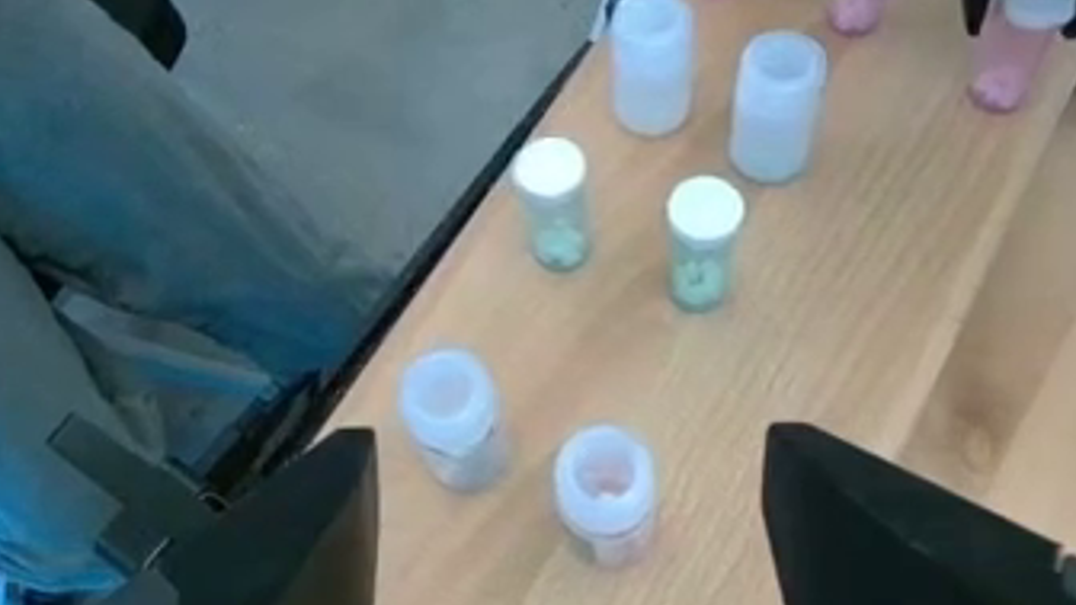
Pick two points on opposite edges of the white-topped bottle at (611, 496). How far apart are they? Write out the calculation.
Real size ≈ 3.2 cm
Edges: (555, 496), (654, 496)
Size in the image = 654 − 555 = 99 px
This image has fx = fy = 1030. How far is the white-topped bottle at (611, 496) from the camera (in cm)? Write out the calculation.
Depth = focal length × real size / size in the image = 1030 × 3.2 / 99 = 33.3 cm
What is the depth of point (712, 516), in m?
0.380
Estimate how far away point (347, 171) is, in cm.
163.2
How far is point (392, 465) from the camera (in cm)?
40.8
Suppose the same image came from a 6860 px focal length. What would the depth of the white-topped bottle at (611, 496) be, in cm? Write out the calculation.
Depth = focal length × real size / size in the image = 6860 × 3.2 / 99 = 221.7 cm
